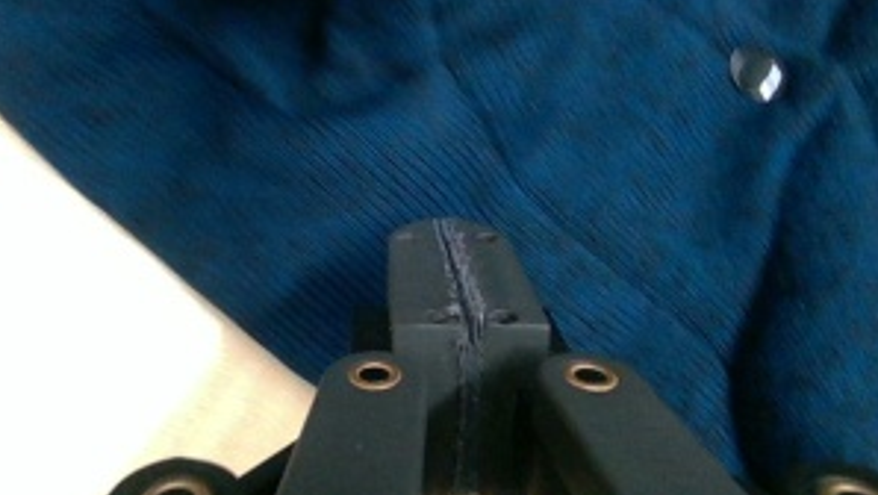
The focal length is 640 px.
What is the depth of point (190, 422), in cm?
12.2
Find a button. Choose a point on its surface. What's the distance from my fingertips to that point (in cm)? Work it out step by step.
Where the fingertips would meet: at (440, 275), depth ≈ 11.4 cm
Button: at (758, 72), depth ≈ 16.5 cm
Ahead = object depth − fingertip depth = 16.5 − 11.4 = 5.1 cm
Right of the fingertips ≈ 8.7 cm
Down from the fingertips ≈ -4.9 cm
Straight-line distance = √(ahead² + right² + down²) = √(5.1² + 8.7² + (-4.9)²) = 11.2 cm
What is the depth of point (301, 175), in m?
0.121
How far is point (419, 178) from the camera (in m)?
0.124
